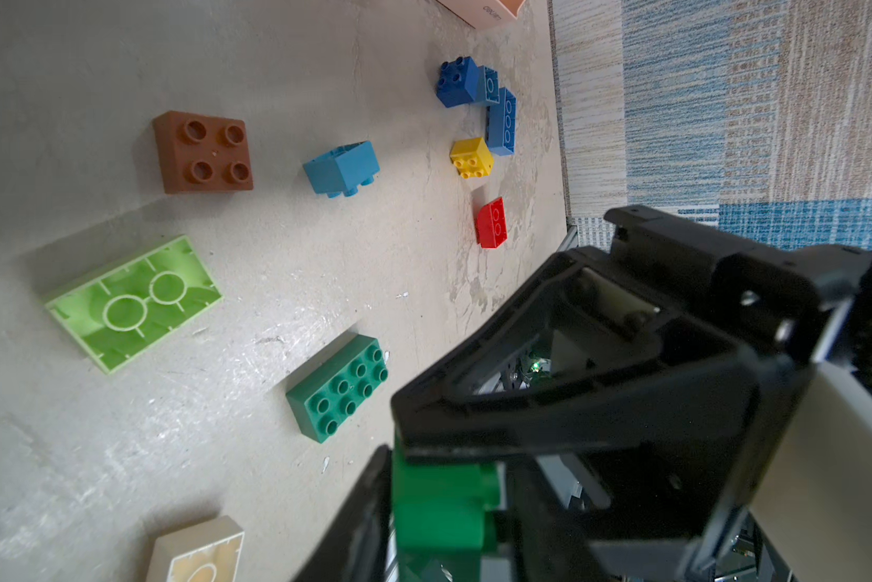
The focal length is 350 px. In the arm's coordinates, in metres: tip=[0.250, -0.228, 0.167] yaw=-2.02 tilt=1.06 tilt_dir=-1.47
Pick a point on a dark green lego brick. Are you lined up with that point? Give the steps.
Dark green lego brick: at (442, 502)
Spot straight below the gripper: (213, 373)
Error right in the image ≈ -0.015 m, after correcting for the viewing angle (in raw pixels, the point is right of the landing spot)
Error up in the image ≈ -0.001 m
Image right, in the arm's axes = (cos(yaw), sin(yaw)) = (cos(-2.02), sin(-2.02)) = (-0.434, -0.901)
Image up, in the arm's axes = (-sin(yaw), cos(yaw)) = (0.901, -0.434)
Move = error right * image right + error up * image up = -0.015 * (-0.434, -0.901) + (-0.001) * (0.901, -0.434) = (0.006, 0.014) m
Target = tip + move = (0.250, -0.228) + (0.006, 0.014) = (0.256, -0.214) m
Distance to move = sqrt(0.006^2 + 0.014^2) = 0.015 m
Lined up (within 0.02 m)? 0.015 < 0.02, so yes
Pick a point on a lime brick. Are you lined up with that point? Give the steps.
Lime brick: at (132, 302)
Spot straight below the gripper: (213, 373)
Error right in the image ≈ -0.035 m
Error up in the image ≈ 0.036 m
Image right, in the arm's axes = (cos(yaw), sin(yaw)) = (cos(-2.02), sin(-2.02)) = (-0.434, -0.901)
Image up, in the arm's axes = (-sin(yaw), cos(yaw)) = (0.901, -0.434)
Move = error right * image right + error up * image up = -0.035 * (-0.434, -0.901) + 0.036 * (0.901, -0.434) = (0.048, 0.016) m
Target = tip + move = (0.250, -0.228) + (0.048, 0.016) = (0.298, -0.212) m
Distance to move = sqrt(0.048^2 + 0.016^2) = 0.051 m
Lined up (within 0.02 m)? 0.051 >= 0.02, so no
